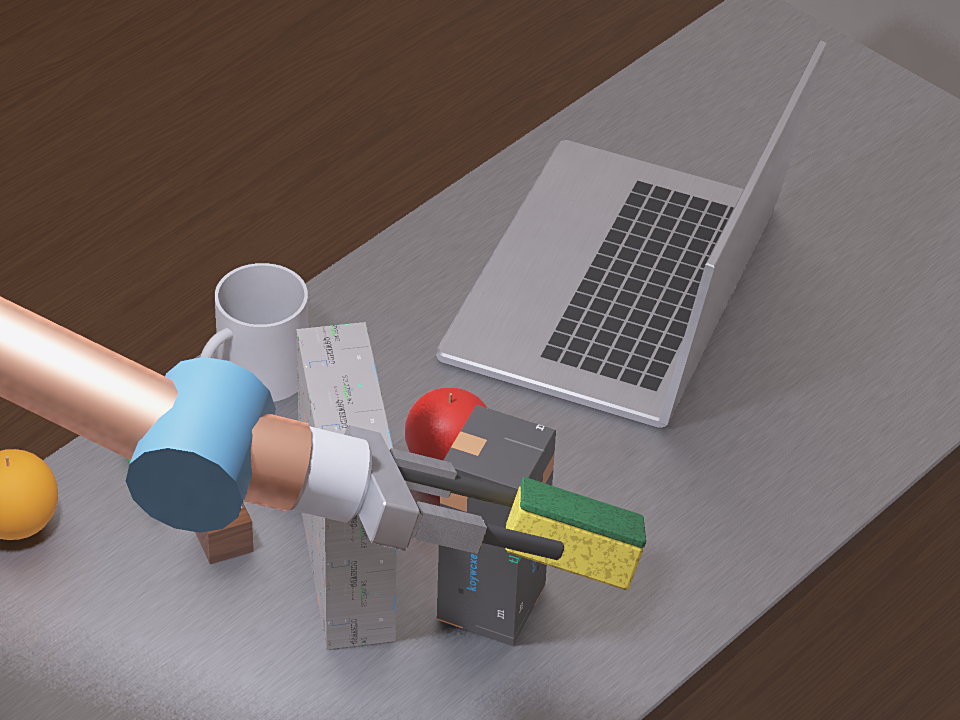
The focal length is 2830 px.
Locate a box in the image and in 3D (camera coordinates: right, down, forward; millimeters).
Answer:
(493, 575), at (11, 174, 2286)

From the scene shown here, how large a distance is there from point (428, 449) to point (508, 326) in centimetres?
20.6

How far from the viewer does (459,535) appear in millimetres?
1977

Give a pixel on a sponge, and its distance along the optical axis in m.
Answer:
[582, 532], 2.033 m

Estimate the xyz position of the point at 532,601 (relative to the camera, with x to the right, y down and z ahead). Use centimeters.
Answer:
(4.4, 20.1, 235.5)

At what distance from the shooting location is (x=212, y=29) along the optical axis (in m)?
4.148

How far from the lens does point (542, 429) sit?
7.382 ft

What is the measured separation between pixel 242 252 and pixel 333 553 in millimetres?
1604

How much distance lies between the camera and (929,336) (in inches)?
102.88

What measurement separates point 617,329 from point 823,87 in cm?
43.3

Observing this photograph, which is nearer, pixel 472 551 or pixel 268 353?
pixel 472 551

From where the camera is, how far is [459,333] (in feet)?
8.467

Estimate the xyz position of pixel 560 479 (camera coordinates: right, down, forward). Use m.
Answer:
(0.070, 0.104, 2.472)

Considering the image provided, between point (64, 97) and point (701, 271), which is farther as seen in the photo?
point (64, 97)

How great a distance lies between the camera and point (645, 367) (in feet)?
8.386

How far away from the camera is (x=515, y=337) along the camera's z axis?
2.579 meters

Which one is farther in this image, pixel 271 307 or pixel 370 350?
pixel 271 307

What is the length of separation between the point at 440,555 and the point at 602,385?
312 millimetres

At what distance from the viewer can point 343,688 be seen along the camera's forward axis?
7.547ft
